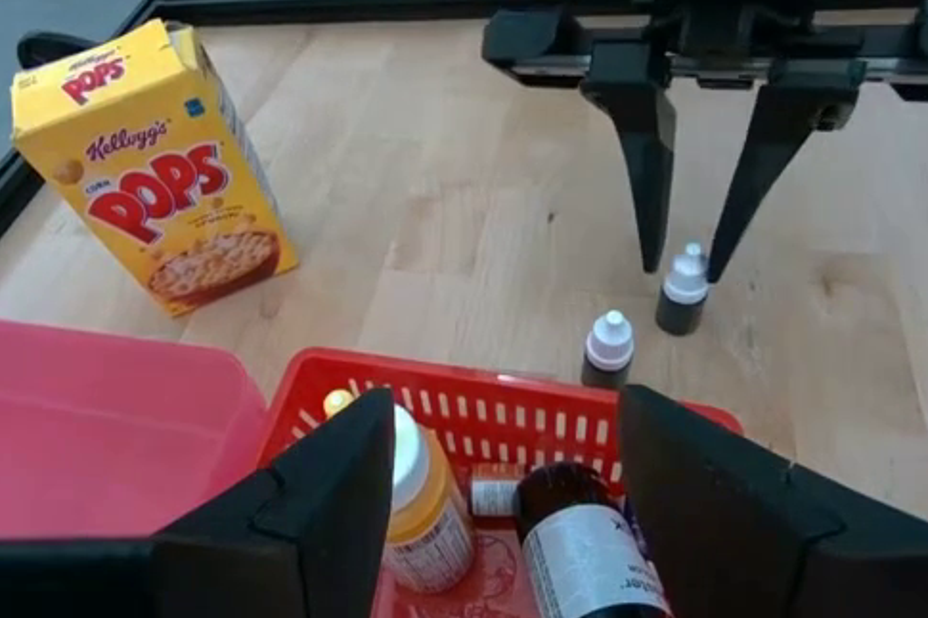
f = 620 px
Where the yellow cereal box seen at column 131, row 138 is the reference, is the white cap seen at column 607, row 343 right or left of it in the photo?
Right.

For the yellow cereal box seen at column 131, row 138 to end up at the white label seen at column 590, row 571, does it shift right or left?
Right.

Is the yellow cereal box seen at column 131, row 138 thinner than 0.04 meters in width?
Nope.

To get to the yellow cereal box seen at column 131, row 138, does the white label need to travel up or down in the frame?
Up.

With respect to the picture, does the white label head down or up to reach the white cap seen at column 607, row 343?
Up.

